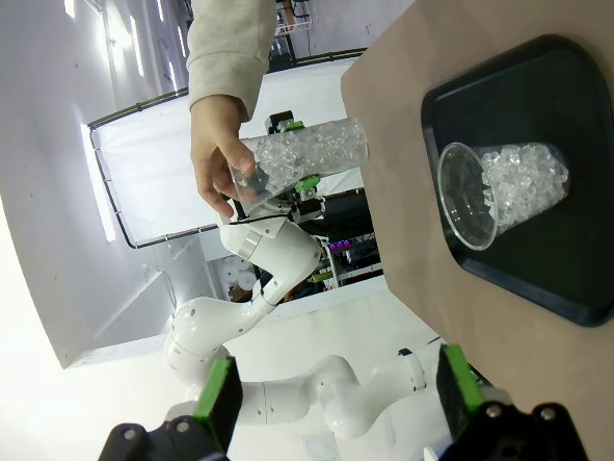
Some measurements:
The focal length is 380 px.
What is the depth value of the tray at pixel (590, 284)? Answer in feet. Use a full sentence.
The depth of the tray at pixel (590, 284) is 1.0 feet.

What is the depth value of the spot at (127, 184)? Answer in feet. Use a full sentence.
The depth of the spot at (127, 184) is 8.2 feet.

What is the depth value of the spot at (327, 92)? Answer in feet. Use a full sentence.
The depth of the spot at (327, 92) is 8.2 feet.

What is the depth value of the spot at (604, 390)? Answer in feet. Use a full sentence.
The depth of the spot at (604, 390) is 0.9 feet.

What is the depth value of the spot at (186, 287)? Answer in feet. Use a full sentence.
The depth of the spot at (186, 287) is 14.2 feet.

